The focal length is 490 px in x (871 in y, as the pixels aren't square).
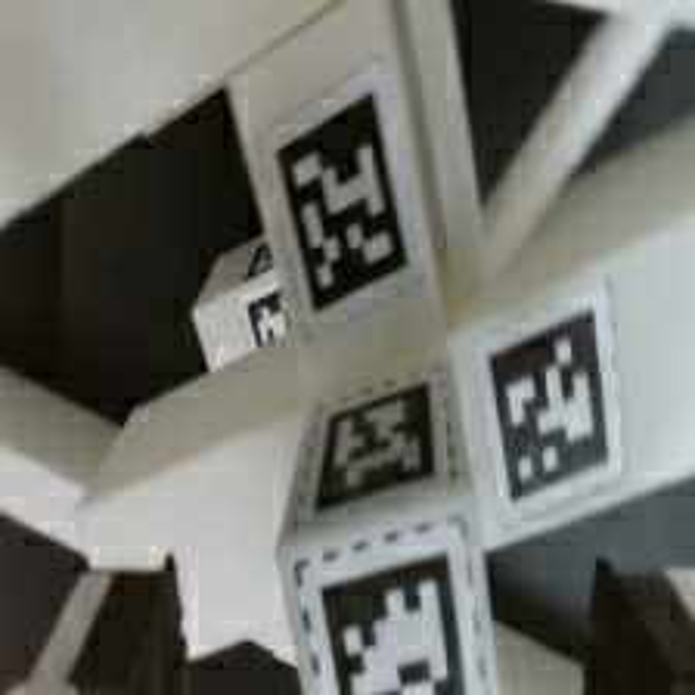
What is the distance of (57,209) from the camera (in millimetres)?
219

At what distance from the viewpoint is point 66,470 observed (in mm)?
217

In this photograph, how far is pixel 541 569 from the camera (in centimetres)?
22.8

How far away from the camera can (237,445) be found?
0.110 metres

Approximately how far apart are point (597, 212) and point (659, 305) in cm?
1.6

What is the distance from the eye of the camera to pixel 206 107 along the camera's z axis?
0.200m

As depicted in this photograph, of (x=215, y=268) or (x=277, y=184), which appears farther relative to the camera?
(x=215, y=268)

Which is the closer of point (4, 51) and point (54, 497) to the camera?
point (4, 51)

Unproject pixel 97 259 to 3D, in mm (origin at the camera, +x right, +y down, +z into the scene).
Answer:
(-115, -21, 222)

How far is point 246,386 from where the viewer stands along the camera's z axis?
0.118 meters

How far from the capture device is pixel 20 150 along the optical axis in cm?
9.9

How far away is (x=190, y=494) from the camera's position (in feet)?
0.373

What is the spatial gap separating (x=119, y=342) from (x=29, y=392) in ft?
0.159

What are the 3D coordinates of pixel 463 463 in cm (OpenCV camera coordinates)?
(1.7, 1.1, 7.6)

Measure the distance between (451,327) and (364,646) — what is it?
4.1cm

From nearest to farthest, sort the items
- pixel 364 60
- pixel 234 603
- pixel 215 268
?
pixel 364 60, pixel 234 603, pixel 215 268

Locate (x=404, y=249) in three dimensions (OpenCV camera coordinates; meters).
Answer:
(0.010, -0.010, 0.097)

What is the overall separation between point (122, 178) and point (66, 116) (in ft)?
0.407

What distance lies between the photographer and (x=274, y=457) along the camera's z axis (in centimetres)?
10.9

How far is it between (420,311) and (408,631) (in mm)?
37

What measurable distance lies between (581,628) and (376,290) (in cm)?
18.9

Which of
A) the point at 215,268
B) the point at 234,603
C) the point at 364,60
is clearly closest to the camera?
the point at 364,60

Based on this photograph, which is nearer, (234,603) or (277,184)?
(277,184)
